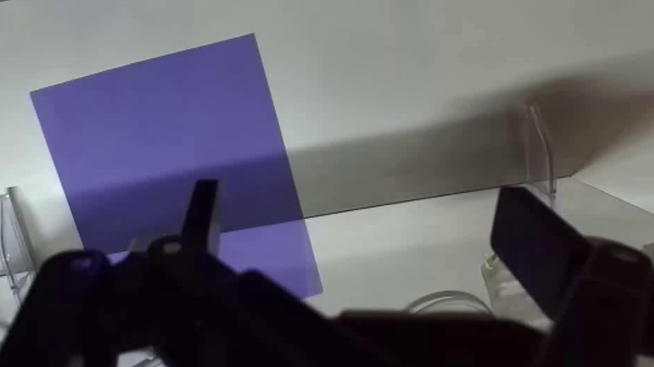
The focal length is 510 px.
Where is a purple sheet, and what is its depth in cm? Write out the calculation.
Location: (163, 122)
Endpoints: (74, 219), (287, 161)
Apparent size = √((287 − 74)² + (219 − 161)²) = 221 px
Actual size ≈ 25.8 cm
Distance from the camera = focal length × actual size ÷ apparent size = 510 × 25.8 ÷ 221 = 59.5 cm
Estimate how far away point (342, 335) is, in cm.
8.0
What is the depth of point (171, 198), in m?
0.602
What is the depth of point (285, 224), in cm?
61.8
